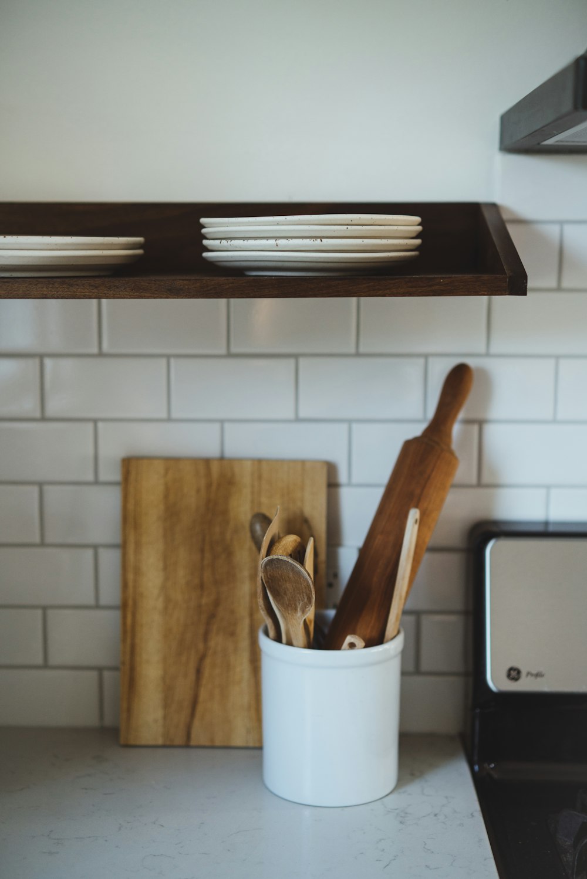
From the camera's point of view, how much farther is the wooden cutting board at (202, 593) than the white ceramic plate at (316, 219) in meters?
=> 0.29m
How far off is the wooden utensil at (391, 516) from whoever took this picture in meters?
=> 1.52m
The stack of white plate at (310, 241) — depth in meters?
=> 1.31m
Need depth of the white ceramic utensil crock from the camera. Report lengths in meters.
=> 1.45m
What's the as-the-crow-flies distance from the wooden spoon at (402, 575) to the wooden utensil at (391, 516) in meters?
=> 0.10m
